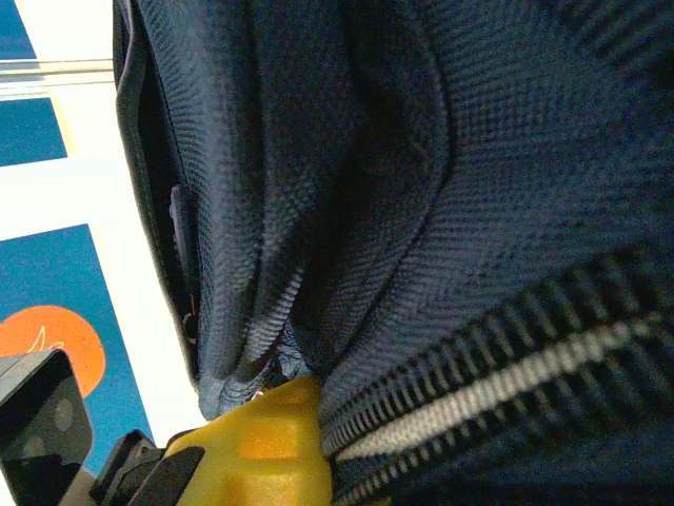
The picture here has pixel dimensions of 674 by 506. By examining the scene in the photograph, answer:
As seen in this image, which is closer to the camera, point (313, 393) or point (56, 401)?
point (313, 393)

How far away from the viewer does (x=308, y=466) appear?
59mm

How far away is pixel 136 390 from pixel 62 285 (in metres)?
0.200

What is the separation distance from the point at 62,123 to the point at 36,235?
0.180m

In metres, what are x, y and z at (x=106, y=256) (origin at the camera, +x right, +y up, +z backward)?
(-0.365, -0.006, -0.659)

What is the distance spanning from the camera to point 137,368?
0.664 metres

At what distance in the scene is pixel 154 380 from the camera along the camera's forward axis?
0.673 meters

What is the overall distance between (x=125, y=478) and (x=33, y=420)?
0.049 metres

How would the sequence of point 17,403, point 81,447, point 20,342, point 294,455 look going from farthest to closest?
point 20,342 > point 81,447 > point 17,403 > point 294,455

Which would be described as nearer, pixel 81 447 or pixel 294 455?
pixel 294 455

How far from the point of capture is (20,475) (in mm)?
119

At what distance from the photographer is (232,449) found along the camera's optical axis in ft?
0.208

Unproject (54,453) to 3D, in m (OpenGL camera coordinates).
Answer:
(-0.093, -0.066, -0.135)

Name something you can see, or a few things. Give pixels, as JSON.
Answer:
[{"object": "zipper", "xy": [495, 381]}]

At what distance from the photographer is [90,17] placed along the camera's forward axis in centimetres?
54.3

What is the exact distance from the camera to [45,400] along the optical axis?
5.26 inches

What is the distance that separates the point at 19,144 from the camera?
619 mm
